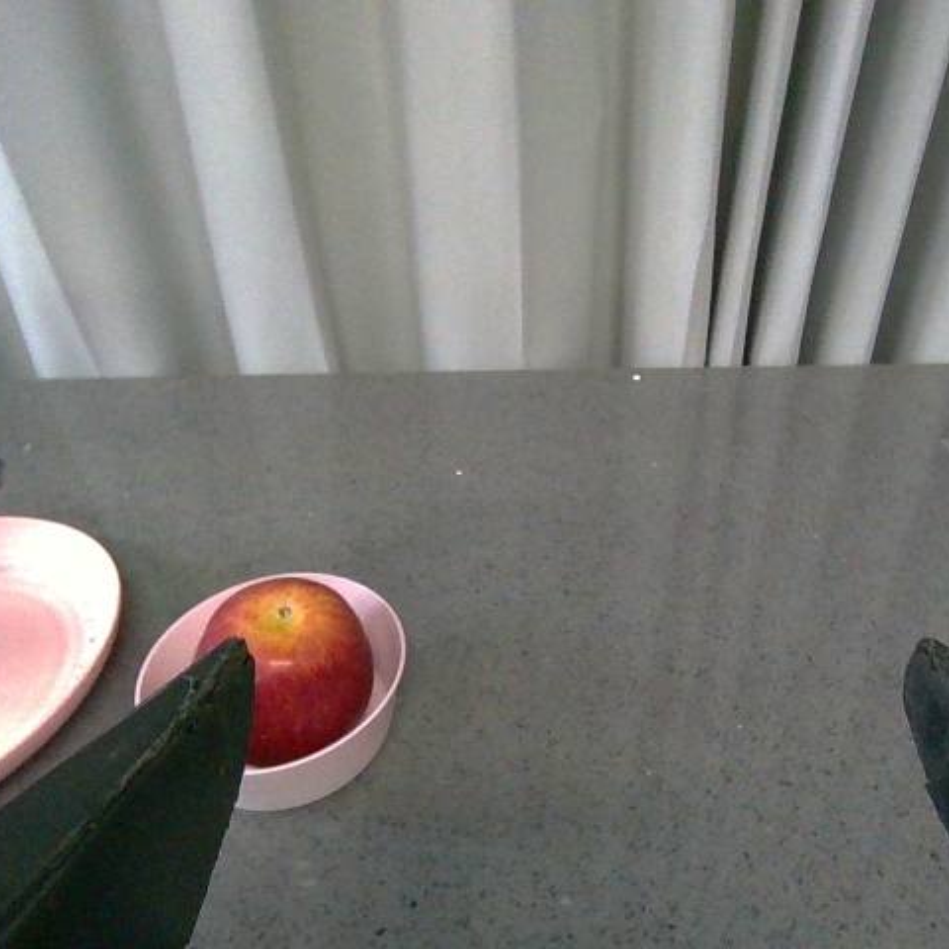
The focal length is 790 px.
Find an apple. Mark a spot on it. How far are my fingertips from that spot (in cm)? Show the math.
Where the fingertips would meet: at (576, 661), depth ≈ 10.0 cm
Apple: at (305, 637), depth ≈ 33.4 cm
Forward = object depth - fingertip depth = 33.4 - 10.0 = 23.4 cm
Right of the fingertips ≈ -9.7 cm
Down from the fingertips ≈ 4.3 cm
Distance = sqrt(forward^2 + right^2 + down^2) = sqrt(23.4^2 + (-9.7)^2 + 4.3^2) = 25.7 cm
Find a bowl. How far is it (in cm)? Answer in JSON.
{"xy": [309, 779], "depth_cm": 33.2}
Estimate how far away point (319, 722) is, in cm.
33.4
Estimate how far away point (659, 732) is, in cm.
37.4
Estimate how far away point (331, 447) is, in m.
0.599
